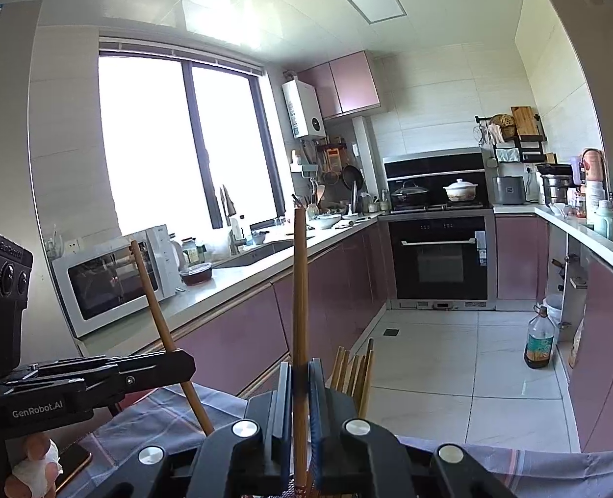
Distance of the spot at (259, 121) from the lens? 2.35 metres.
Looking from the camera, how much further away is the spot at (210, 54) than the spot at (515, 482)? Estimated 1.56 metres.
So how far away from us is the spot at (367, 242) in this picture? Close to 2.13 metres.
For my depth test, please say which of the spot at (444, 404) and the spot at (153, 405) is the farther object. The spot at (444, 404) is the farther one.
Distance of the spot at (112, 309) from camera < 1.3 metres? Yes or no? Yes.
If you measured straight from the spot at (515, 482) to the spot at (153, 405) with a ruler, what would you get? Roughly 0.59 metres.
